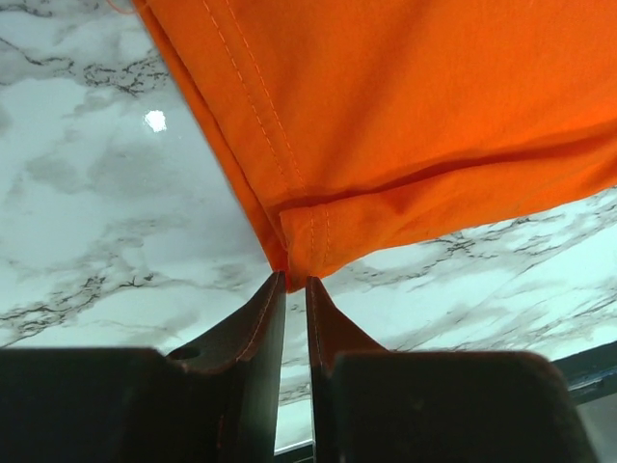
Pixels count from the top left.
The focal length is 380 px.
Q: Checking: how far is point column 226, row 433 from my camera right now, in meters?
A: 0.061 meters.
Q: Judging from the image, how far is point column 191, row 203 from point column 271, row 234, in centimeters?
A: 3.5 centimeters.
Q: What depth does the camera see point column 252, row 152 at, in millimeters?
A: 133 millimeters.
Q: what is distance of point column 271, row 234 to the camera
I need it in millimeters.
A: 159 millimeters.
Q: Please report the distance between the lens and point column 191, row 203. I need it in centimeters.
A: 14.2 centimeters.
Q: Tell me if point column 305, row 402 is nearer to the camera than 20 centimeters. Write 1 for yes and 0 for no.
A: 0
